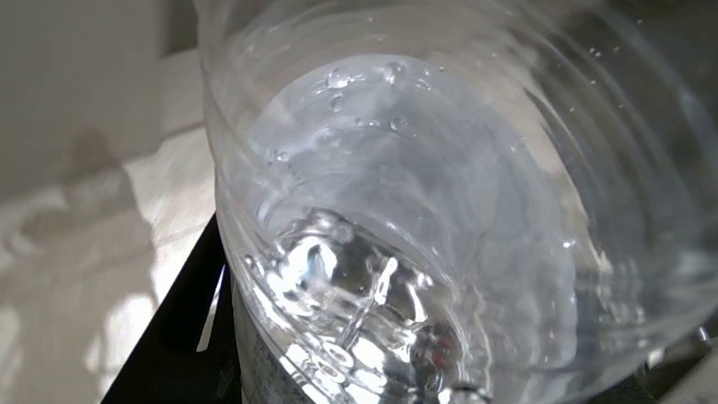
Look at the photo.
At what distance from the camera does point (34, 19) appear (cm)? 28.9
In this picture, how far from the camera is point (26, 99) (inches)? 13.9
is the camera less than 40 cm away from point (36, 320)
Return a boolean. False
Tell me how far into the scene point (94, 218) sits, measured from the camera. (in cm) 66.1
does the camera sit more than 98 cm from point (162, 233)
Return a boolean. False
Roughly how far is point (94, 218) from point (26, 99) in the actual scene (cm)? 34.9
